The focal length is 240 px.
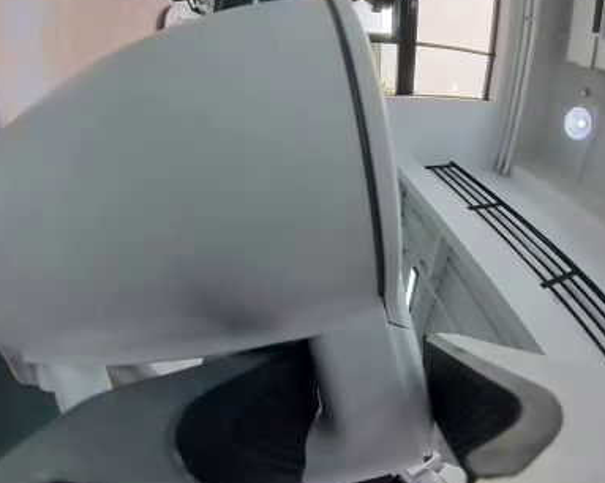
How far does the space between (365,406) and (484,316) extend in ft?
10.302

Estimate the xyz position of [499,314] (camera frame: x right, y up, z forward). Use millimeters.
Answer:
(1856, -776, 1756)

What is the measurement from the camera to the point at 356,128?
0.197ft

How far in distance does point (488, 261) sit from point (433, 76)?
346.0 centimetres

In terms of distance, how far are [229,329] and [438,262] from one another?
3646mm

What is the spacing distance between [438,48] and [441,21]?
479mm

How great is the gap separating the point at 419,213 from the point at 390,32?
10.377 feet

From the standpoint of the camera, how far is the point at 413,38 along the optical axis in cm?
283.0

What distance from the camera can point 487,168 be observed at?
391.7 cm

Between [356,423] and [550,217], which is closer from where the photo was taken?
[356,423]

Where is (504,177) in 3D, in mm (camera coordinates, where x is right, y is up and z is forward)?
(3873, 1246, 3440)

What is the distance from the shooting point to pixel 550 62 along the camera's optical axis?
6.822ft

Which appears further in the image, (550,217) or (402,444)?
(550,217)

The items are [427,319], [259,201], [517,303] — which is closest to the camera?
[259,201]

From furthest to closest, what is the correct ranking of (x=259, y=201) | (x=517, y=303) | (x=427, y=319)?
(x=427, y=319) → (x=517, y=303) → (x=259, y=201)

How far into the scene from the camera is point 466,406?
57mm

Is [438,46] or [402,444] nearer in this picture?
[402,444]

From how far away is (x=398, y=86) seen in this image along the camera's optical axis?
341.2 cm

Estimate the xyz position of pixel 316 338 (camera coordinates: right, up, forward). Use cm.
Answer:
(0.4, -3.2, 7.7)

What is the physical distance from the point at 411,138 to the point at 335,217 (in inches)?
178.16

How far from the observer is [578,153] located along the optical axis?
7.447 feet

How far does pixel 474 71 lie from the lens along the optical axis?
301.5 centimetres

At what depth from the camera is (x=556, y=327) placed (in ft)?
4.247
